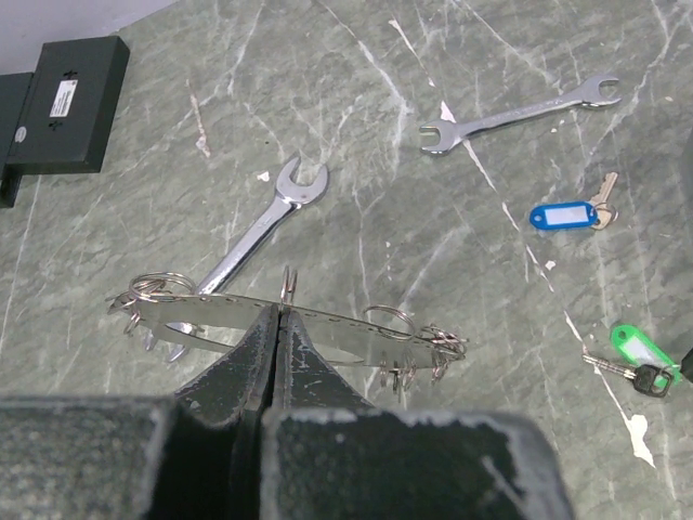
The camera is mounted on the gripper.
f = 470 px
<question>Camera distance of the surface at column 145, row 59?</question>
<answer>approx. 51.2 centimetres</answer>
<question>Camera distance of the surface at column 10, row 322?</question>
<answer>approx. 43.1 centimetres</answer>
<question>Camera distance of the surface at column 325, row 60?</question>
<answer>approx. 47.6 centimetres</answer>
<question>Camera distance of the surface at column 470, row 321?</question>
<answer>approx. 37.8 centimetres</answer>
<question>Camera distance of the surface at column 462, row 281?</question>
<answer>approx. 38.9 centimetres</answer>
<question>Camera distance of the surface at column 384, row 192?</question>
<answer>approx. 42.2 centimetres</answer>
